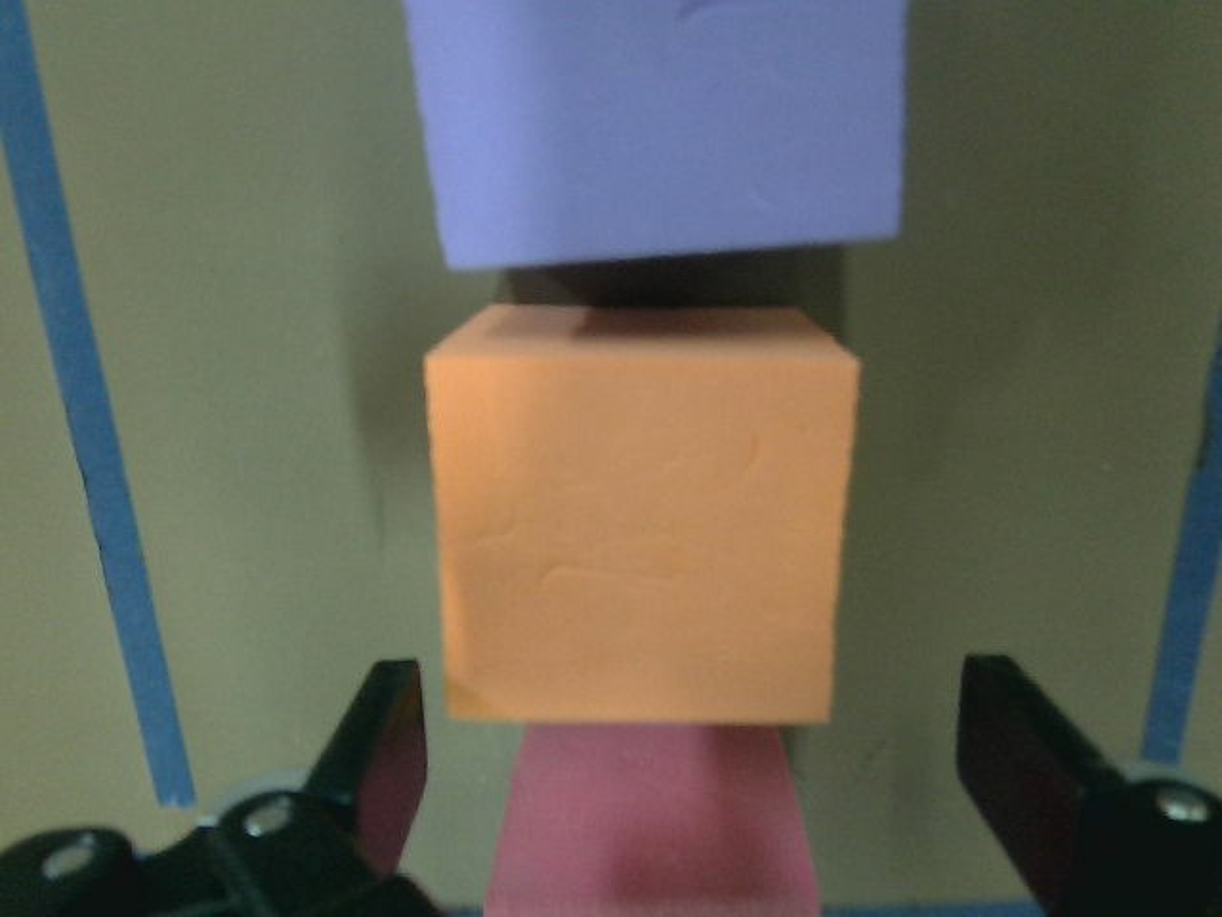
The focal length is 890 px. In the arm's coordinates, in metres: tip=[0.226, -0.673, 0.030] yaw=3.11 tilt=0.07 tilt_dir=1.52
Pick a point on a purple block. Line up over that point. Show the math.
Purple block: pixel (600, 128)
Where the gripper would land: (690, 672)
Error right in the image: about -0.013 m
Error up in the image: about 0.090 m
Image right, in the arm's axes = (cos(yaw), sin(yaw)) = (cos(3.11), sin(3.11)) = (-1.000, 0.032)
Image up, in the arm's axes = (-sin(yaw), cos(yaw)) = (-0.032, -1.000)
Move = error right * image right + error up * image up = -0.013 * (-1.000, 0.032) + 0.090 * (-0.032, -1.000) = (0.010, -0.090) m
Goal = tip + move = (0.226, -0.673) + (0.010, -0.090) = (0.236, -0.763) m
Distance to move = sqrt(0.010^2 + (-0.090)^2) = 0.091 m
Already lined up (within 0.02 m)? 0.091 >= 0.02, so no
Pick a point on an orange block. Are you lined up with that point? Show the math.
Orange block: pixel (642, 463)
Where the gripper would land: (690, 672)
Error right in the image: about -0.007 m
Error up in the image: about 0.044 m
Image right, in the arm's axes = (cos(yaw), sin(yaw)) = (cos(3.11), sin(3.11)) = (-1.000, 0.032)
Image up, in the arm's axes = (-sin(yaw), cos(yaw)) = (-0.032, -1.000)
Move = error right * image right + error up * image up = -0.007 * (-1.000, 0.032) + 0.044 * (-0.032, -1.000) = (0.006, -0.044) m
Goal = tip + move = (0.226, -0.673) + (0.006, -0.044) = (0.232, -0.717) m
Distance to move = sqrt(0.006^2 + (-0.044)^2) = 0.044 m
Lined up (within 0.02 m)? 0.044 >= 0.02, so no
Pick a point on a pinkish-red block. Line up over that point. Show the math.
Pinkish-red block: pixel (631, 820)
Where the gripper would land: (690, 672)
Error right in the image: about -0.011 m
Error up in the image: about -0.037 m
Image right, in the arm's axes = (cos(yaw), sin(yaw)) = (cos(3.11), sin(3.11)) = (-1.000, 0.032)
Image up, in the arm's axes = (-sin(yaw), cos(yaw)) = (-0.032, -1.000)
Move = error right * image right + error up * image up = -0.011 * (-1.000, 0.032) + (-0.037) * (-0.032, -1.000) = (0.012, 0.037) m
Goal = tip + move = (0.226, -0.673) + (0.012, 0.037) = (0.238, -0.636) m
Distance to move = sqrt(0.012^2 + 0.037^2) = 0.039 m
Already lined up (within 0.02 m)? 0.039 >= 0.02, so no
